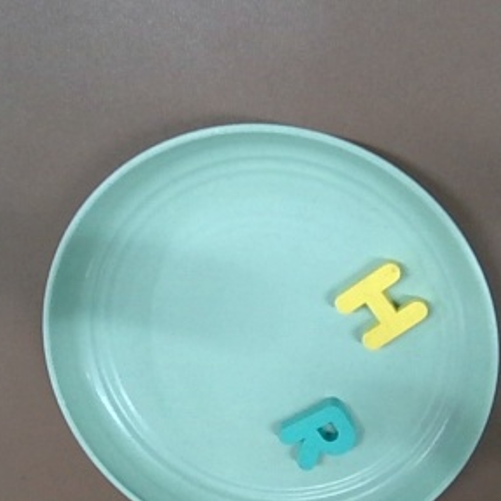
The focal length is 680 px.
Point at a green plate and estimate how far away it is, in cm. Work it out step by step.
Pixel: (198, 334)
Edges: (44, 338), (496, 338)
Size in the image = 496 − 44 = 452 px
Physical size ≈ 19.7 cm
Distance = focal length × physical size / size in the image = 680 × 19.7 / 452 = 29.6 cm
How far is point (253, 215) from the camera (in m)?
0.29
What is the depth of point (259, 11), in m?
0.27
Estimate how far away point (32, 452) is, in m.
0.36
